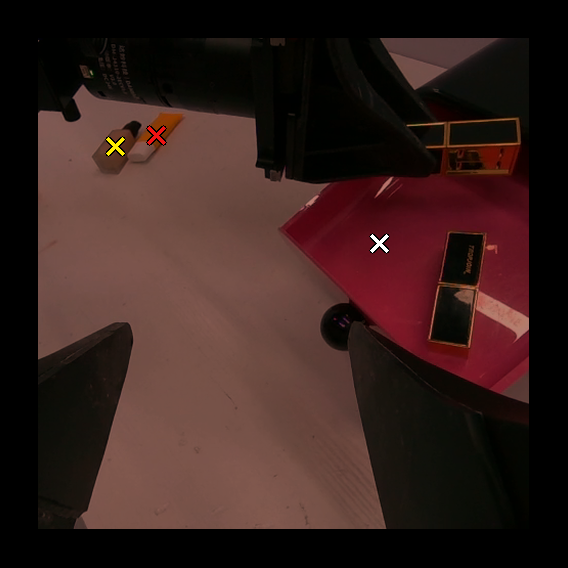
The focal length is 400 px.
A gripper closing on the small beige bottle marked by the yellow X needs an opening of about 1.5 inches.
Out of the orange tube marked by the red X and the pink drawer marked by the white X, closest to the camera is the pink drawer.
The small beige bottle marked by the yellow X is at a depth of 23.3 inches.
